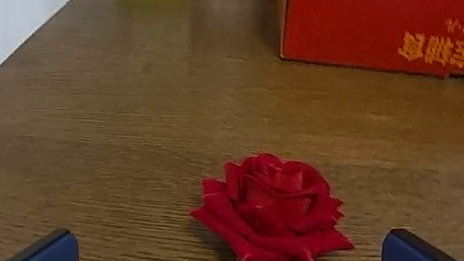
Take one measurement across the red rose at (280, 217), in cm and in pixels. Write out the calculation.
True span ~ 5.1 cm
Edges: (225, 164), (319, 255)
Span in pixels = sqrt((319 - 225)**2 + (255 - 164)**2) = 131 px
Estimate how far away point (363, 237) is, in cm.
20.3
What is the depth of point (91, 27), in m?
0.390
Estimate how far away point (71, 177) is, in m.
0.226
